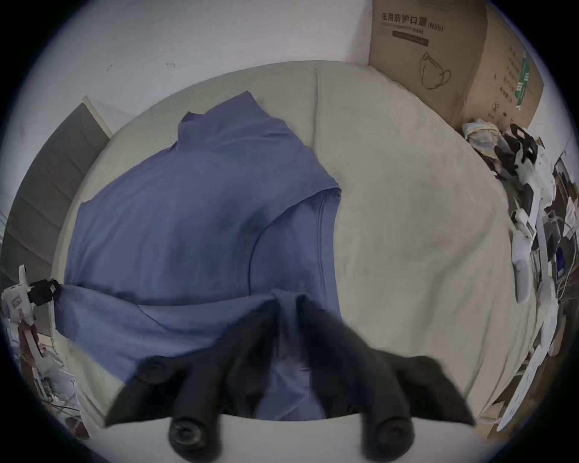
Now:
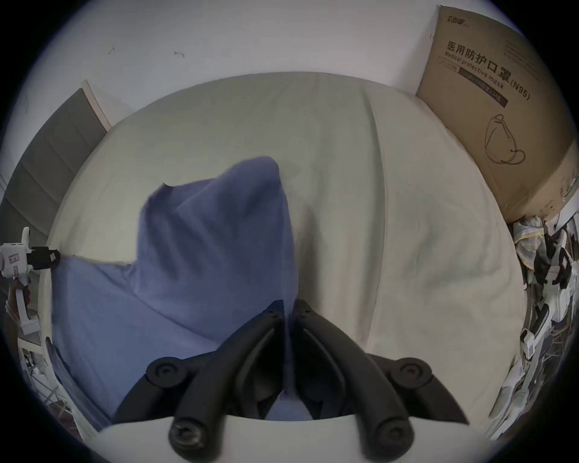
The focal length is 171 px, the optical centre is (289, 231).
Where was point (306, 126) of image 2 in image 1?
[271, 89]
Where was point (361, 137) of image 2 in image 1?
[307, 87]
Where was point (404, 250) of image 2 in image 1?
[332, 121]
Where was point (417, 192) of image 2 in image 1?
[344, 103]
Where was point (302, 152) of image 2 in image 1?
[268, 98]
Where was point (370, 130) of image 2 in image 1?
[314, 84]
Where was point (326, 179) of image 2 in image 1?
[282, 104]
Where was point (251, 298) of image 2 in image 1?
[241, 144]
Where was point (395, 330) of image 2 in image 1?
[334, 149]
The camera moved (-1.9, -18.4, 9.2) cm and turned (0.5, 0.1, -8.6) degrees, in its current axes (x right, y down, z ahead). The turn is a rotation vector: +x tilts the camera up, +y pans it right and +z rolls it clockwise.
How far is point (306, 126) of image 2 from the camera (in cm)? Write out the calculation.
Same point in image 1: (271, 89)
Lens distortion: too large to triangulate
Depth ≈ 23.4 cm
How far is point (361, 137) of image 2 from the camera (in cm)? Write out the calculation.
Same point in image 1: (307, 87)
Lens distortion: too large to triangulate
Depth ≈ 22.4 cm
